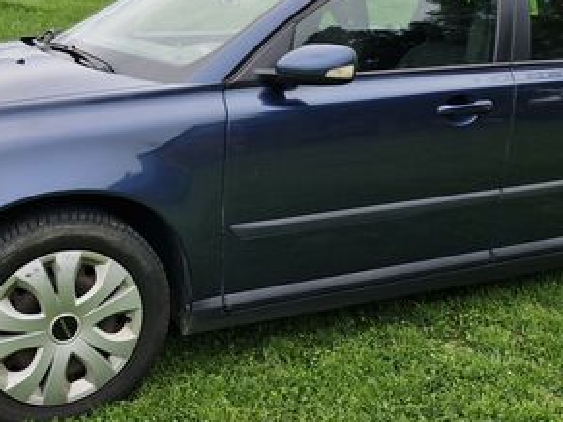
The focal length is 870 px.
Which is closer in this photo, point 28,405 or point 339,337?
point 28,405

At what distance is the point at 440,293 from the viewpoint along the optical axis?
160 inches

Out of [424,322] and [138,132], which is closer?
[138,132]

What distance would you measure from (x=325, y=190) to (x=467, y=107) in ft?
2.30

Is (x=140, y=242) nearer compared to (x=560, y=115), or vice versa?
(x=140, y=242)

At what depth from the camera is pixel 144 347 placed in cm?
297

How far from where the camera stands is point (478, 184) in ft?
11.7

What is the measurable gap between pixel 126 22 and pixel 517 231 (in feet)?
6.24

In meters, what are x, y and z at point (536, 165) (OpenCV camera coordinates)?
(1.07, -0.19, 3.69)

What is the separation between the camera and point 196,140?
9.52 ft

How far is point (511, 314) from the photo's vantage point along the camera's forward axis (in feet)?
12.6

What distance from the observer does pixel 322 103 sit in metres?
3.11

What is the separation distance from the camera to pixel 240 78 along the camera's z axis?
3.03 meters

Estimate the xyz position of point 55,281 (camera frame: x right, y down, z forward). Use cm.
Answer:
(-71, 22, 275)

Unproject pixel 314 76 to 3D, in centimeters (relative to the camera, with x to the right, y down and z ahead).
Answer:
(11, -46, 294)

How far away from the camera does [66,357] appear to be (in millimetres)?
2831

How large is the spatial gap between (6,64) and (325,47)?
1272mm

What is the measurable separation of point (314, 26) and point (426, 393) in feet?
4.52

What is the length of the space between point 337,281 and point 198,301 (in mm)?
570

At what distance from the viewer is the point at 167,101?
2.92 metres

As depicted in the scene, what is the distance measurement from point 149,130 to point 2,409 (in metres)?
1.00
